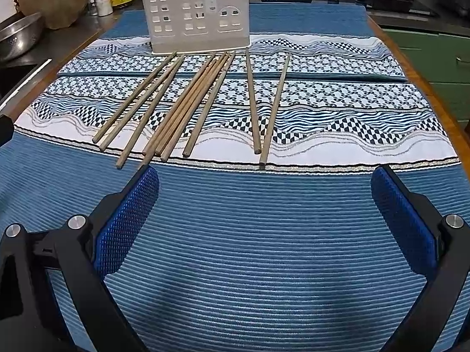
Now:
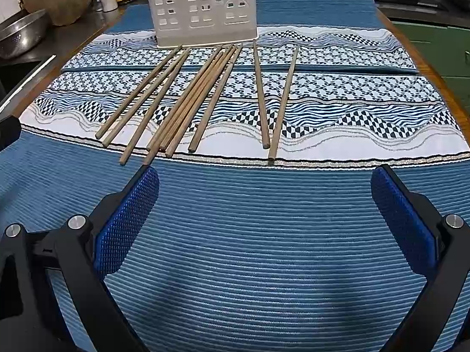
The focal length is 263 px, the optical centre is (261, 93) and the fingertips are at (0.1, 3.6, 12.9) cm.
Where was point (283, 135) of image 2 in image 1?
[274, 141]
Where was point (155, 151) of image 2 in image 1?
[151, 155]
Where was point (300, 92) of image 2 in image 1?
[291, 100]
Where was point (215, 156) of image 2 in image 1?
[208, 161]
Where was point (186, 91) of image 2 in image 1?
[180, 97]
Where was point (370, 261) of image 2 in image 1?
[359, 261]
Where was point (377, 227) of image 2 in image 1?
[364, 229]
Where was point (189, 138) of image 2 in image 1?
[184, 144]
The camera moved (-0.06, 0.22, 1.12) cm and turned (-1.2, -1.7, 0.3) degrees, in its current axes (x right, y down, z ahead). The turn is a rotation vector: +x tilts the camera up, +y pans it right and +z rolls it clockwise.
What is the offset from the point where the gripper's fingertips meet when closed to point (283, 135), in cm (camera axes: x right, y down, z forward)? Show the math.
Same point in image 1: (274, 141)
Lens distortion: small
With the camera's turn undone = (274, 141) rotated by (1.2, 1.7, -0.3) degrees = (282, 135)
Disparity in x = 282 - 283 = -1 px, too small to triangulate
Depth ≈ 28.0 cm
Right of the camera = (x - centre x) * depth / focal length = (283 - 261) * 28.0 / 263 = 2.3 cm
Down from the camera = (y - centre y) * depth / focal length = (135 - 93) * 28.0 / 263 = 4.5 cm
Offset = (right, down, depth) - fingertips = (2.3, 4.5, 28.0) - (0.1, 3.6, 12.9) = (2.2, 0.9, 15.1) cm
Between the fingers? no
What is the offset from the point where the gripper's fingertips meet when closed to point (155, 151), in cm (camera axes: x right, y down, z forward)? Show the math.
Same point in image 1: (151, 155)
Lens distortion: too large to triangulate
Depth ≈ 26.1 cm
Right of the camera ≈ -11.4 cm
Down from the camera ≈ 6.2 cm
Offset = (right, down, depth) - fingertips = (-11.4, 6.2, 26.1) - (0.1, 3.6, 12.9) = (-11.5, 2.6, 13.2) cm
Between the fingers? no
